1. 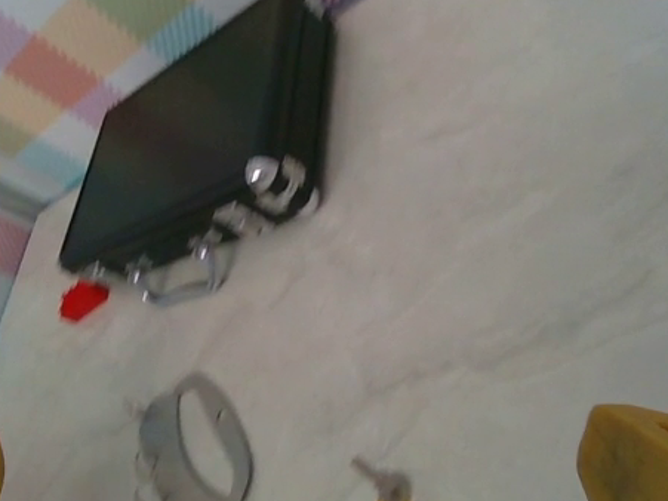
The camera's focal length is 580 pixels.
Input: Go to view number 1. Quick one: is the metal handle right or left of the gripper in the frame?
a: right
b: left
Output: b
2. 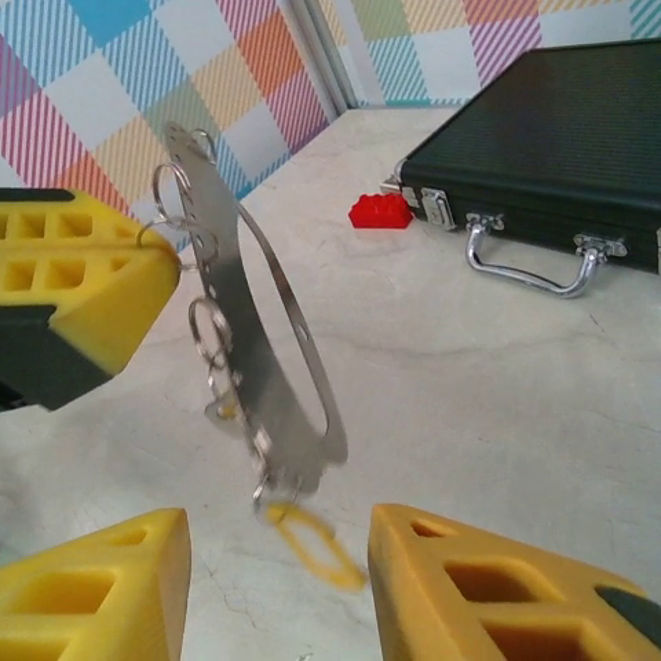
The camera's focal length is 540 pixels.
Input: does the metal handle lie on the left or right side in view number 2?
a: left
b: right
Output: b
